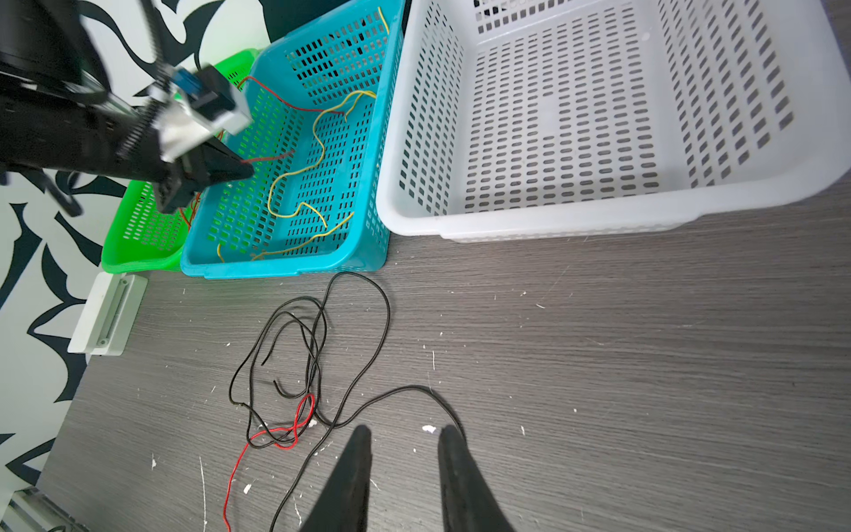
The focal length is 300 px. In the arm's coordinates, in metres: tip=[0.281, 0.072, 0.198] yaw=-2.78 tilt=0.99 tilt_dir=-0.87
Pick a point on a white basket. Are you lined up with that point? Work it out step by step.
White basket: pixel (669, 107)
Where the gripper would land, going straight down: (513, 429)
Error right in the picture ~ 0.167 m
Error up in the picture ~ 0.238 m
Picture right, in the arm's axes = (cos(yaw), sin(yaw)) = (cos(-2.78), sin(-2.78)) = (-0.935, -0.354)
Picture up, in the arm's axes = (-sin(yaw), cos(yaw)) = (0.354, -0.935)
Move = error right * picture right + error up * picture up = 0.167 * (-0.935, -0.354) + 0.238 * (0.354, -0.935) = (-0.072, -0.282) m
Target = tip + move = (0.281, 0.072) + (-0.072, -0.282) = (0.209, -0.210) m
Length of the move = sqrt((-0.072)**2 + (-0.282)**2) = 0.291 m
Lined up (within 0.02 m)? 0.291 >= 0.02, so no
